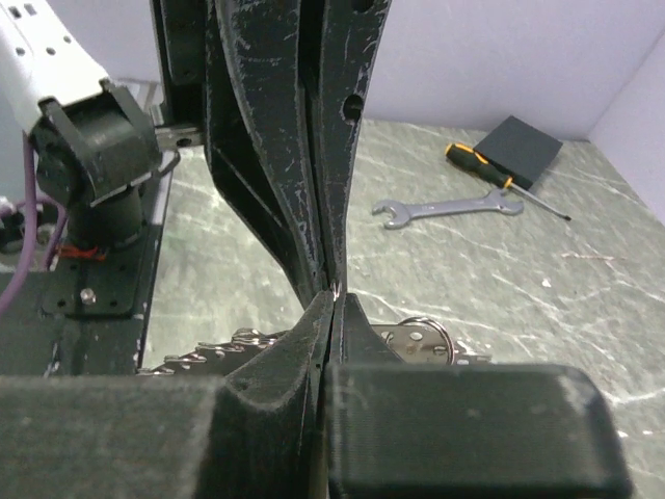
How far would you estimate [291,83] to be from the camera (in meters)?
0.130

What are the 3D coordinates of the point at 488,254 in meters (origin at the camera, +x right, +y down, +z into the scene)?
(0.191, 0.006, 0.540)

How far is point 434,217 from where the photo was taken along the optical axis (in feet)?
1.866

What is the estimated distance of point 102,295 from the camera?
0.401 meters

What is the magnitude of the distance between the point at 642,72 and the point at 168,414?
90.7 cm

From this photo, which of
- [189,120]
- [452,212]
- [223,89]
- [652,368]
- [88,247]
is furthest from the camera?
[452,212]

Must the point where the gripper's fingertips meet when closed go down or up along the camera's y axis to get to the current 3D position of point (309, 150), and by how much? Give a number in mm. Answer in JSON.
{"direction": "up", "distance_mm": 50}

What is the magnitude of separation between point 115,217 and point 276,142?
0.326m

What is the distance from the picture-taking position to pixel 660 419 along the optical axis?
1.390 feet

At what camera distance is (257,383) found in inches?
3.02

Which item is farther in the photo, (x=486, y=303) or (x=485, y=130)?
(x=485, y=130)

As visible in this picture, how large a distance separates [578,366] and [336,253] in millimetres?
405

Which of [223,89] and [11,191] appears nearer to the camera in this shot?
[223,89]

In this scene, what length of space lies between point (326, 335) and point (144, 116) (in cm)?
33.2

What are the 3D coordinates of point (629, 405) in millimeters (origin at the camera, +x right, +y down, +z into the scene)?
(294, 155, 429)

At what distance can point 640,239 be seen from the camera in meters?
0.618

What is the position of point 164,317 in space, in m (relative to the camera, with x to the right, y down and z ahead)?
(-0.149, 0.061, 0.409)

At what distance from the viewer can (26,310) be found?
385mm

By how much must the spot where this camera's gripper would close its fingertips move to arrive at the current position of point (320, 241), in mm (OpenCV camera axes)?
(-6, -21, 7)

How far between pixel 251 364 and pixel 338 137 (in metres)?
0.083

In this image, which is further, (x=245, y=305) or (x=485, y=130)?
(x=485, y=130)

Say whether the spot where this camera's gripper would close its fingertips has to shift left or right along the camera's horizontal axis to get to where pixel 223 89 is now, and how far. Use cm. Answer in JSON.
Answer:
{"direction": "left", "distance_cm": 3.7}

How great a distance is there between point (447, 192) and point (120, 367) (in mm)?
440

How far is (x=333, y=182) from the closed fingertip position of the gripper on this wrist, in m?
0.040

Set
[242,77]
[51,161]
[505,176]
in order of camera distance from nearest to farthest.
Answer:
[242,77] → [51,161] → [505,176]

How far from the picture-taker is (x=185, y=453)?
3.1 cm

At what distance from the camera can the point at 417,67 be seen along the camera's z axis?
0.673m
